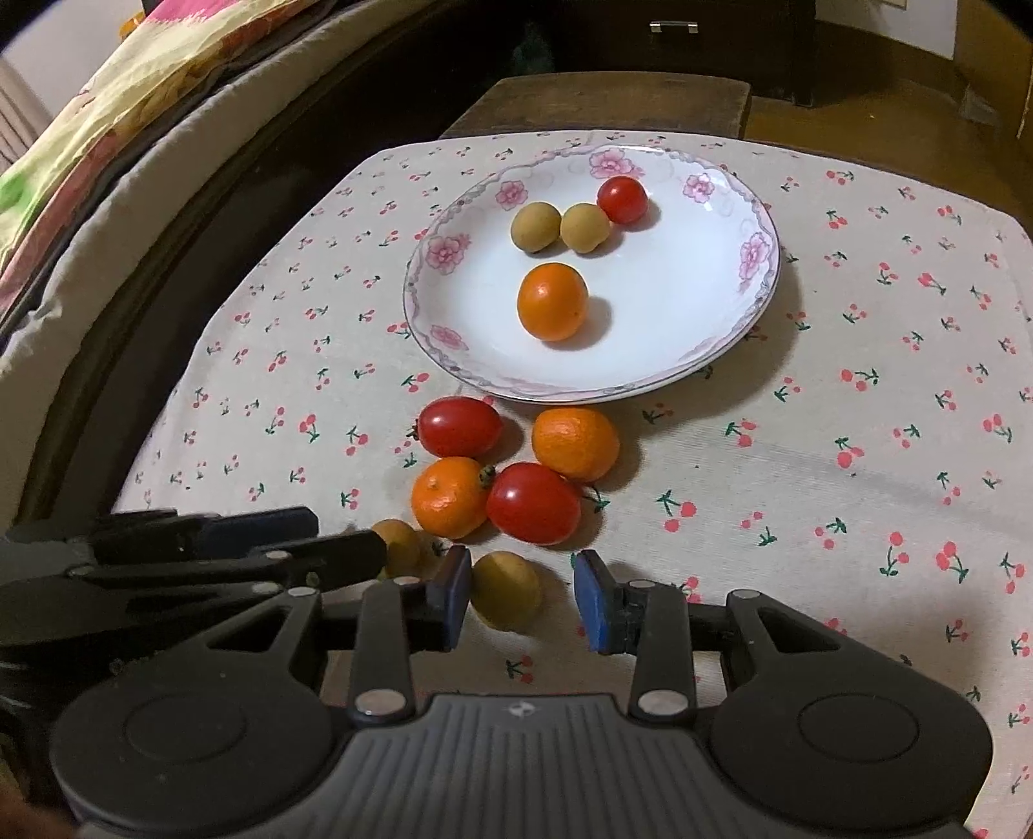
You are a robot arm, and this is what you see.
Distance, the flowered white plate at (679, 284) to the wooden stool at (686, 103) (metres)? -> 0.251 m
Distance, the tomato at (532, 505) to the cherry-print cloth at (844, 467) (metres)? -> 0.129 m
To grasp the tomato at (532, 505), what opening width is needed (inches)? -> 1.4 in
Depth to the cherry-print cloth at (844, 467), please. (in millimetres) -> 164 mm
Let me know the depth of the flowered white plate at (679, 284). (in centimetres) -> 21.9 cm
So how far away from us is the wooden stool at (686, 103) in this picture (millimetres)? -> 321 mm
